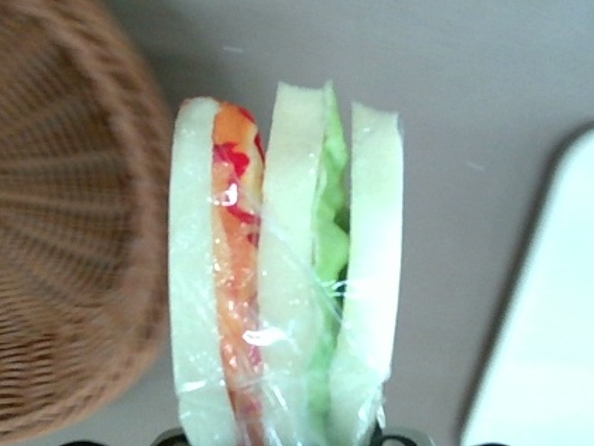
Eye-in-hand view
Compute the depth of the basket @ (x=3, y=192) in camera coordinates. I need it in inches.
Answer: 11.9 inches
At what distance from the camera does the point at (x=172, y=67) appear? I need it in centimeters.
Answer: 29.1 centimeters
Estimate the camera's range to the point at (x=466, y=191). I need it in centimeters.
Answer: 31.5 centimeters
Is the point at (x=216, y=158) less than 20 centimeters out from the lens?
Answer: yes
